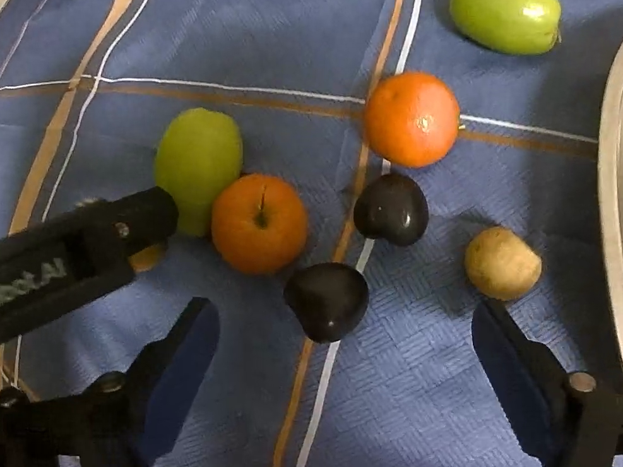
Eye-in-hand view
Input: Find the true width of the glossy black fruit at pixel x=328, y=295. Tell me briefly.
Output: 0.026 m wide.
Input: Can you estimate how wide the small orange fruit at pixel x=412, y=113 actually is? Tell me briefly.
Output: About 0.034 m.
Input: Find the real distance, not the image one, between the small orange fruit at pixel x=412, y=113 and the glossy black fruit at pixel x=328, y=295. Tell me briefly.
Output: It's about 0.067 m.
